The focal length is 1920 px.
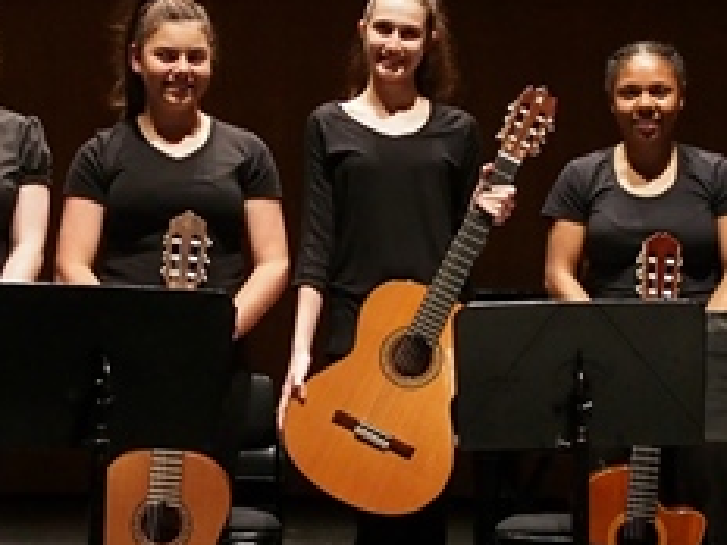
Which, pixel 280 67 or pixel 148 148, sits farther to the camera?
pixel 280 67

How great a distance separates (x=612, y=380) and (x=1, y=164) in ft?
5.10

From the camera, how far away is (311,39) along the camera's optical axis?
931cm

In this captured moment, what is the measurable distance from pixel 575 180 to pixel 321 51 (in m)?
4.74

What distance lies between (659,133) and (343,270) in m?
0.83

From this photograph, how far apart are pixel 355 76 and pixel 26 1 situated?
4.89 metres

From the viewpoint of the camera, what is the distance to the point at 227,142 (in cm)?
459

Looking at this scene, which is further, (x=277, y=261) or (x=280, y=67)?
(x=280, y=67)

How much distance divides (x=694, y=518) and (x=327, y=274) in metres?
1.03

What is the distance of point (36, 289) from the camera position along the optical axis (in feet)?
12.4

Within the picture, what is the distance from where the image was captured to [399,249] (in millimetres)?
4503

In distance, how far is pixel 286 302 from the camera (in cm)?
920

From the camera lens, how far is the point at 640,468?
4.36 m

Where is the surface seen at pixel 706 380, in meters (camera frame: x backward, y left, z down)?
(-4.04, -0.72, 0.23)

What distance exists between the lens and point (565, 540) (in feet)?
15.9

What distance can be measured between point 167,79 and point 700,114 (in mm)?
5141

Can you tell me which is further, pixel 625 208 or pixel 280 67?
pixel 280 67

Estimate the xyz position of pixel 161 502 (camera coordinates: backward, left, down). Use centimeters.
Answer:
(-437, 46, 52)

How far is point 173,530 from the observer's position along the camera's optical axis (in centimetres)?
437

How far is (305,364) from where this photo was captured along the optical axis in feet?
14.5

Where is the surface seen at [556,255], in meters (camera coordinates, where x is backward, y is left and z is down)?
(-4.66, -0.47, -0.04)
